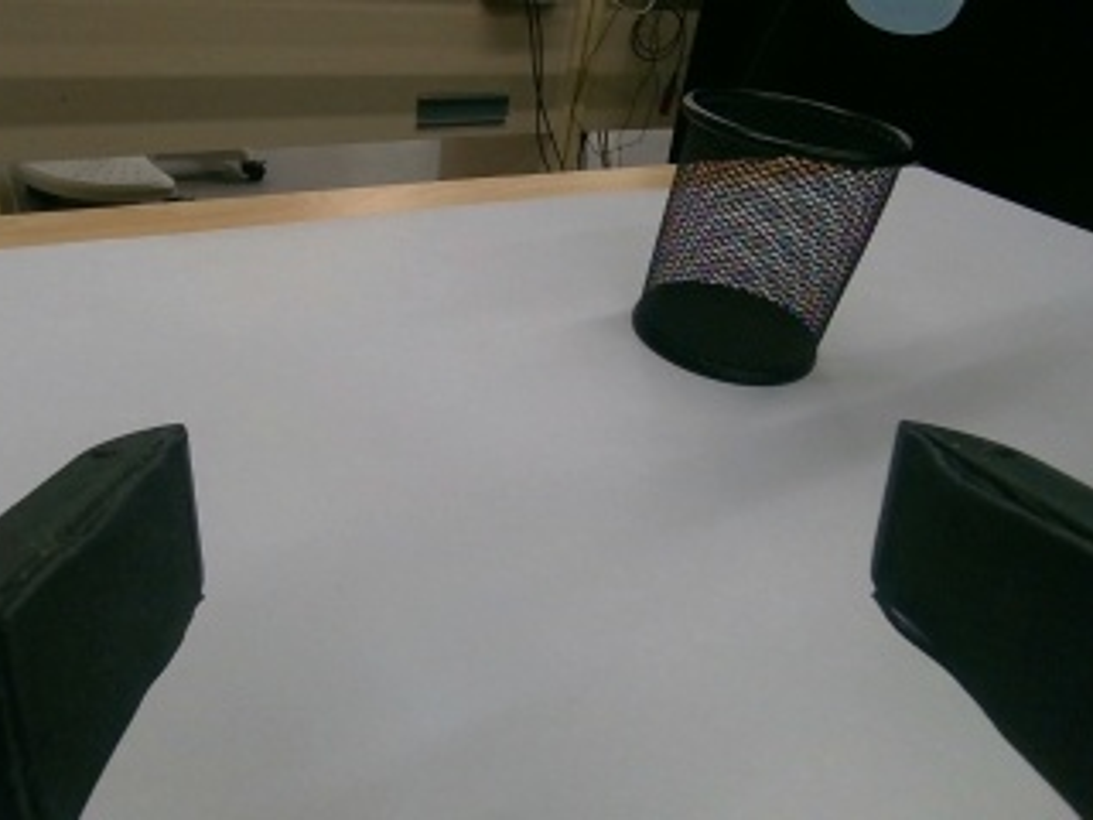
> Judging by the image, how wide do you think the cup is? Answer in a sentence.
A gripper closing on the cup needs an opening of about 0.075m.
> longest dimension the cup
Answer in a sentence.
The estimate for the length of the cup is 0.122m.
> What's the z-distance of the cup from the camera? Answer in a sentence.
Relative to the camera, the cup sits at a depth of 0.263m.
